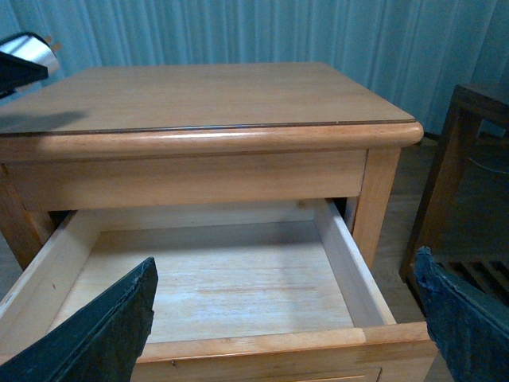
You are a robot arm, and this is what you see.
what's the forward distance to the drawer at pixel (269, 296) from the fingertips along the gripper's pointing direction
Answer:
19.3 cm
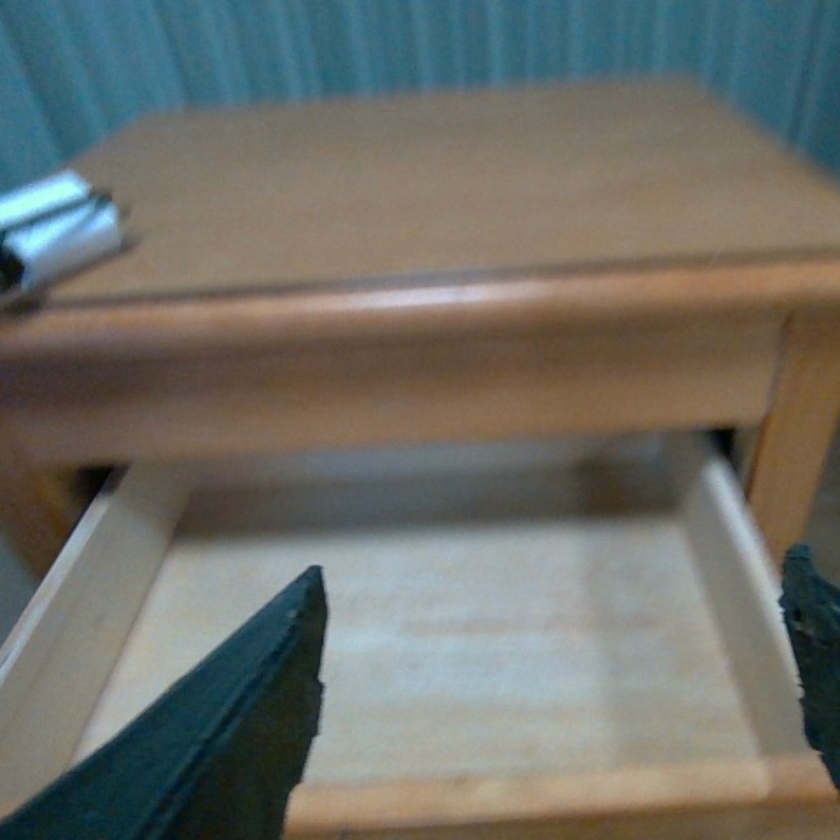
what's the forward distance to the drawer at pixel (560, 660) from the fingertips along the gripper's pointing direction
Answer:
18.3 cm
